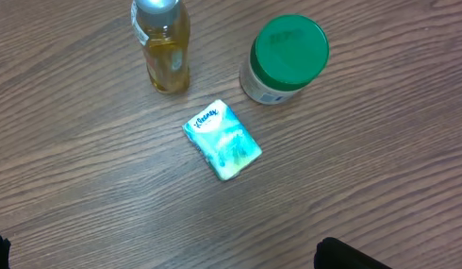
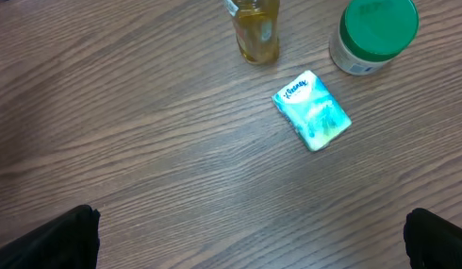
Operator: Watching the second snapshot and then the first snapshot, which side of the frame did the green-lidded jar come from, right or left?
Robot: right
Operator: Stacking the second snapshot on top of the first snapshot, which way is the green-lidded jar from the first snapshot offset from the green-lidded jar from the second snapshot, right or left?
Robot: left
